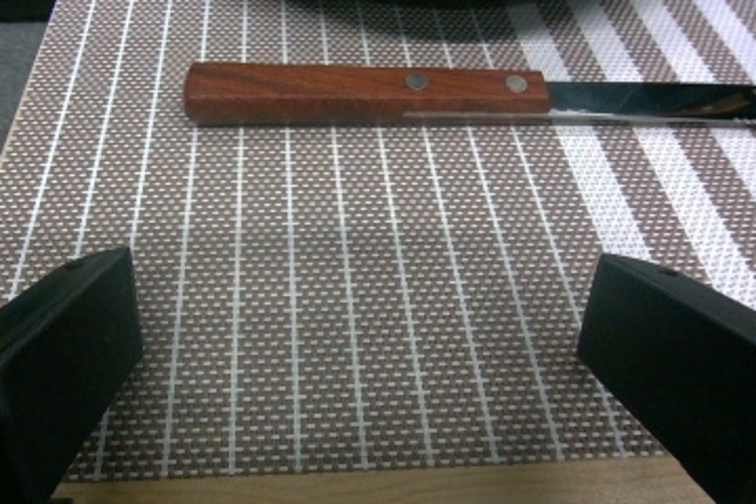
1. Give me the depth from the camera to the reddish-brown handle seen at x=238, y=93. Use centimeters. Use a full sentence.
In this image, the depth of the reddish-brown handle seen at x=238, y=93 is roughly 11.9 centimeters.
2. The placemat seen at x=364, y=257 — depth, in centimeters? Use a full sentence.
In camera coordinates, the placemat seen at x=364, y=257 has a depth of 10.8 centimeters.
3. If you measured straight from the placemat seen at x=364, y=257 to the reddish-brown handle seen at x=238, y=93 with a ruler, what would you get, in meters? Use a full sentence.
The reddish-brown handle seen at x=238, y=93 lies at a distance from the placemat seen at x=364, y=257 of about 0.054 meters.
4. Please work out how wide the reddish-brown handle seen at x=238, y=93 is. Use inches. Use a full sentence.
Edge to edge, the reddish-brown handle seen at x=238, y=93 spans 0.6 inches.
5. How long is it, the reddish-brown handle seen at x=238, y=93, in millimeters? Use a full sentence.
In real life, the reddish-brown handle seen at x=238, y=93 is about 96 millimeters long.
